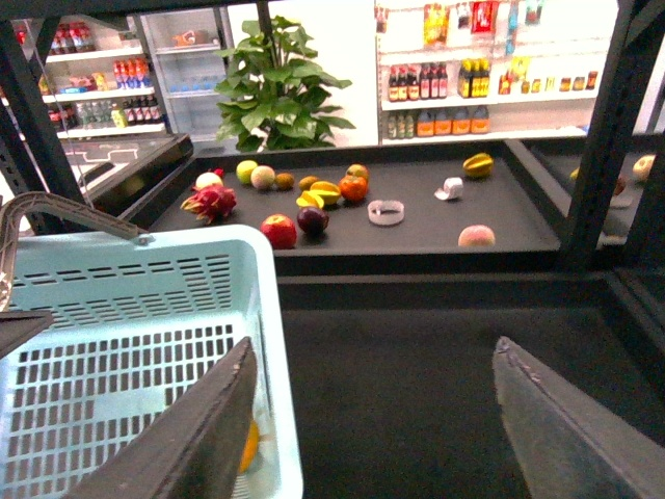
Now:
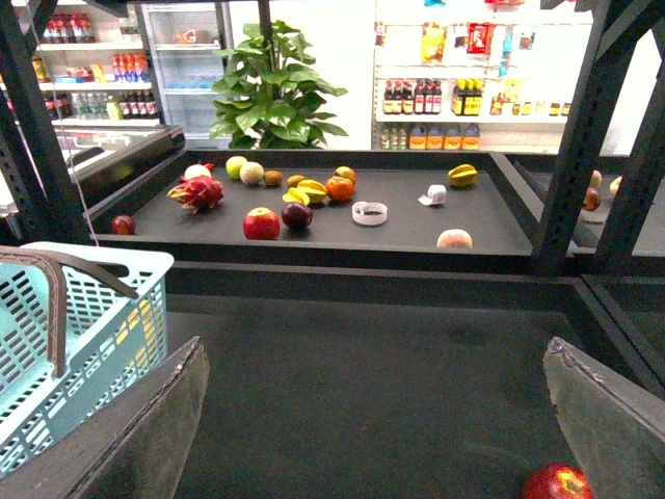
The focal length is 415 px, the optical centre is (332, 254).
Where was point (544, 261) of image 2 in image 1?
[574, 256]
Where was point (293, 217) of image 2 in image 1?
[309, 223]
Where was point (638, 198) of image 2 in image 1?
out of view
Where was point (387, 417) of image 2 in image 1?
[422, 432]
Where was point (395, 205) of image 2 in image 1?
[411, 201]
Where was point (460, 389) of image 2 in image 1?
[496, 398]
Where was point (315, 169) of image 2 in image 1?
[326, 169]
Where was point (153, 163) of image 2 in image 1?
[163, 174]
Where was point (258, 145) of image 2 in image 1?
[265, 143]
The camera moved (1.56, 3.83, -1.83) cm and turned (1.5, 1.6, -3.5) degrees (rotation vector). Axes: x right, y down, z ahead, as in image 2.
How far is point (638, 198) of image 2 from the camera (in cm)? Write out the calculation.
In image 1: out of view, so can't triangulate
Depth by eye ≈ 73.4 cm
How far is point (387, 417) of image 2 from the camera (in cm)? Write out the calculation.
In image 1: (422, 432)
Lens distortion: small
With the camera's turn undone = (422, 432) rotated by (-1.5, -1.6, 3.5) degrees = (400, 449)
Shift in y = 449 - 417 = 32 px
Pixels from centre = 449 - 254 = 195 px
Depth = (focal length × move down - pixels from centre × move ahead) / shift = (415 × 3.83 - 195 × (-1.83)) / 32 = (1589.45 - (-356.85)) / 32 = 1946.3 / 32 = 60.8 cm
